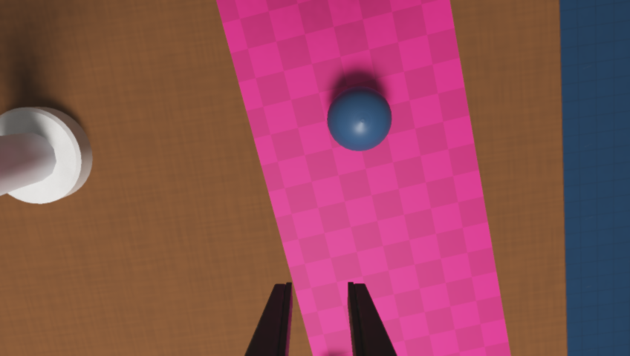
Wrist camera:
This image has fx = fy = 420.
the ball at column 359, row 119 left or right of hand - right
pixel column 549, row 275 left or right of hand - right
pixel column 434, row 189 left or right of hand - right
